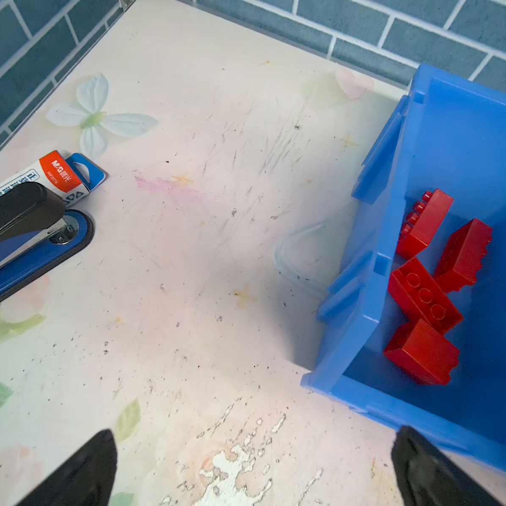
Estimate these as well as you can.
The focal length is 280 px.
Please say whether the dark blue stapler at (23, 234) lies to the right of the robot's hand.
no
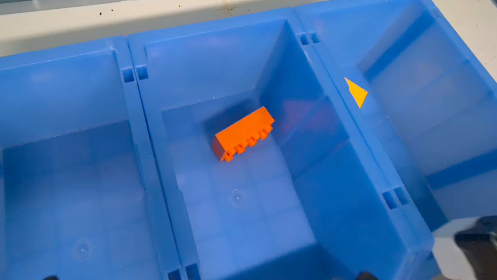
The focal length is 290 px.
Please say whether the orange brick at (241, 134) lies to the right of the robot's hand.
yes
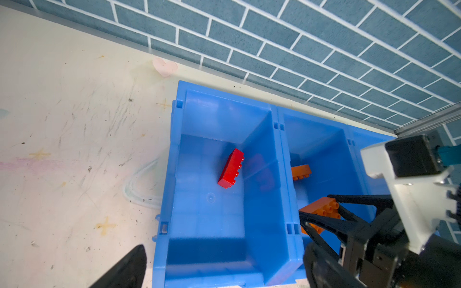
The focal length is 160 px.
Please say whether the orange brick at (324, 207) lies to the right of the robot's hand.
yes
